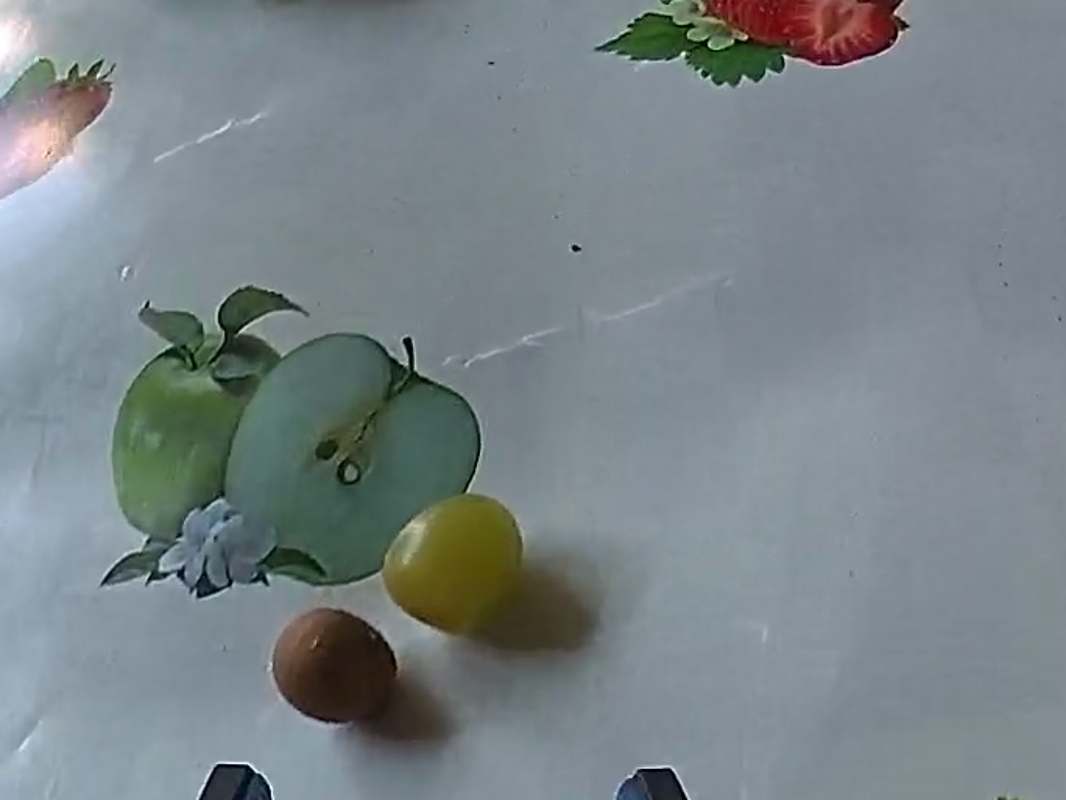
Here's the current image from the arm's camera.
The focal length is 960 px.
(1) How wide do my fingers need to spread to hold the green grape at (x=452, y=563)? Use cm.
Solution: ~2.2 centimeters
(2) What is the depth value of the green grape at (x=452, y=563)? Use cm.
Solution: ~17.2 centimeters
